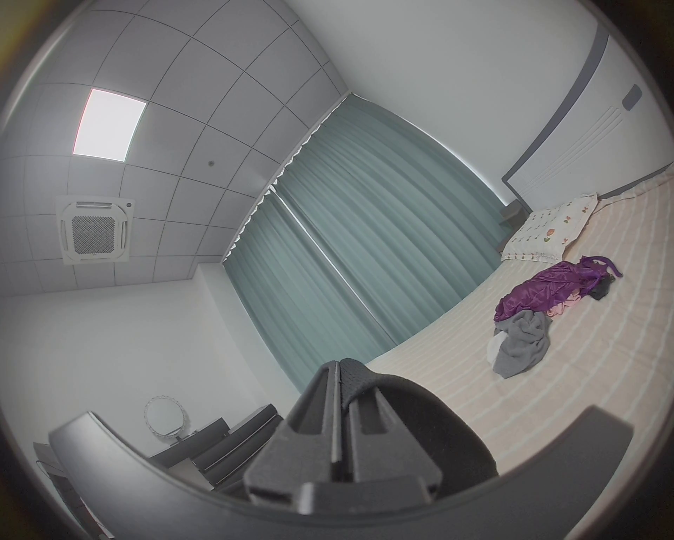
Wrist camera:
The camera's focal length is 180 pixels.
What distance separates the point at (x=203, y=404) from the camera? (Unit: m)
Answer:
About 1.606m.
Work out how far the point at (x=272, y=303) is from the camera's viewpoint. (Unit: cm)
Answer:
About 242.3cm.
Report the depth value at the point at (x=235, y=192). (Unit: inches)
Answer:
About 81.8in.
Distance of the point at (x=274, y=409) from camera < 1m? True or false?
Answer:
False.
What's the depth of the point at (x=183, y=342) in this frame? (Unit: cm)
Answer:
About 194.7cm.
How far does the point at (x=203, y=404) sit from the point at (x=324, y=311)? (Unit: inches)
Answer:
About 77.2in.
